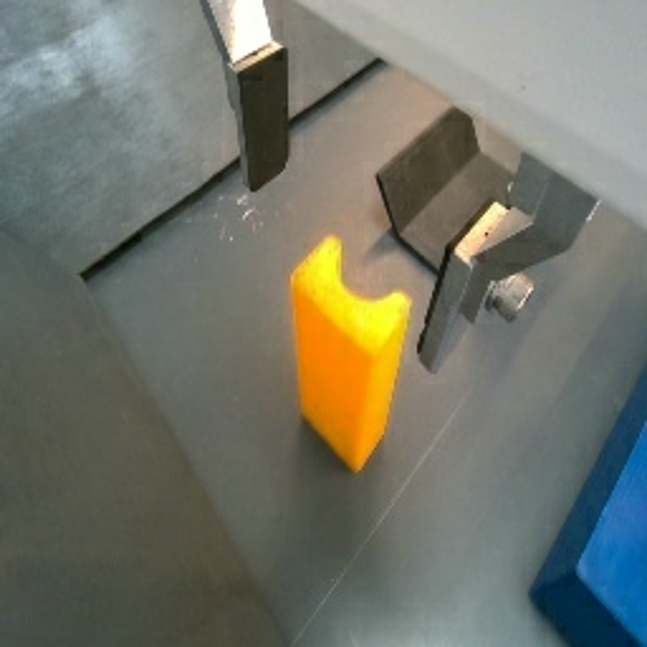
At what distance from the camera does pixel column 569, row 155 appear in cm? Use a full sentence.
Measured from the camera, pixel column 569, row 155 is 6.2 cm away.
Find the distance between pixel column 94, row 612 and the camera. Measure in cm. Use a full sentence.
The distance from the camera to pixel column 94, row 612 is 15.0 cm.
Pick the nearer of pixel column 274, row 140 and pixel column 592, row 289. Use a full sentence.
Comparing pixel column 274, row 140 with pixel column 592, row 289, the nearer to the camera is pixel column 274, row 140.
